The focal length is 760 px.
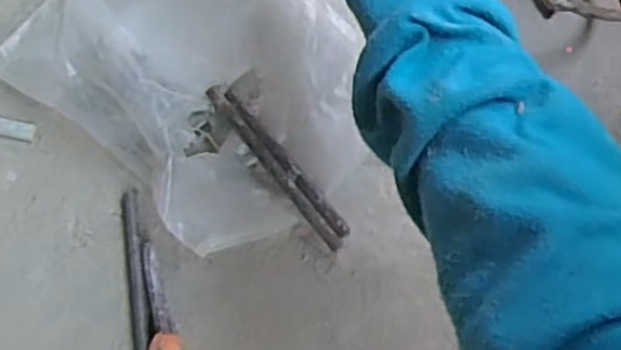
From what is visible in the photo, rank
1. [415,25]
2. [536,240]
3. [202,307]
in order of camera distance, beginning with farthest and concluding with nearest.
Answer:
[202,307] > [415,25] > [536,240]

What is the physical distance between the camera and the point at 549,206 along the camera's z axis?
248 millimetres

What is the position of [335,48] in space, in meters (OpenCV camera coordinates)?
(0.015, -0.076, 0.457)

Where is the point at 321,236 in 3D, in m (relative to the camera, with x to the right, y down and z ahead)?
(0.007, 0.036, 0.440)

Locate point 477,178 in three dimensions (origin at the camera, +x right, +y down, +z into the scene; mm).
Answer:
(59, 1, 265)

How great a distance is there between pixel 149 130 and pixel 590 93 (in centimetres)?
26.4

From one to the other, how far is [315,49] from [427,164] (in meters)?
0.193

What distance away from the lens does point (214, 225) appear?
0.417 meters

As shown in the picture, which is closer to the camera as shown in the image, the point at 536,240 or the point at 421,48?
the point at 536,240

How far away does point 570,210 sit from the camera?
0.807 feet

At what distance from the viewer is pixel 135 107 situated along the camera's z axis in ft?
1.419

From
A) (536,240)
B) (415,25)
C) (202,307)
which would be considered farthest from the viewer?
(202,307)

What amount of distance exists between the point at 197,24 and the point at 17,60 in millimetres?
106

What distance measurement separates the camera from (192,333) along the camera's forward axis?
42.6cm

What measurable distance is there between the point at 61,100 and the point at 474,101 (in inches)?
10.01

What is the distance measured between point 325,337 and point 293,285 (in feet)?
0.113

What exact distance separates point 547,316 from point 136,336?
0.269 metres

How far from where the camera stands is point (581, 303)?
0.738 feet

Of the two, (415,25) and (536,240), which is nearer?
(536,240)

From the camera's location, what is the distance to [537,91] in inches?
11.21

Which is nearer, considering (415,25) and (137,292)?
(415,25)

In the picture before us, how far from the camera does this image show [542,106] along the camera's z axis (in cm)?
28.2

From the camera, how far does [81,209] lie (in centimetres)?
45.1
